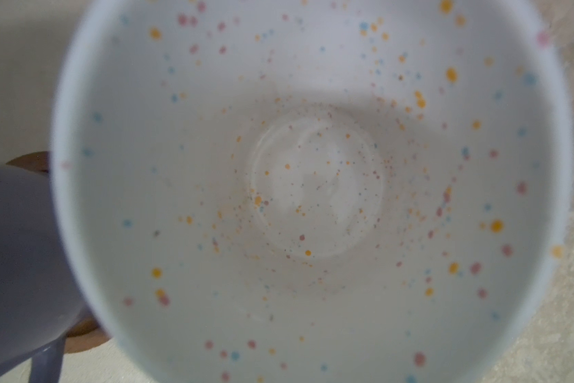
Input: In the wrist view, how should the gripper be shifted to sit in line with the speckled white mug?
(A) left 0.3 centimeters, then down 4.8 centimeters
(B) left 0.3 centimeters, then up 4.8 centimeters
Output: B
Input: find the forward offset of the speckled white mug from the fingertips along the gripper's axis
(A) 1.6 centimeters
(B) 12.5 centimeters
(C) 6.2 centimeters
(D) 3.1 centimeters
Output: C
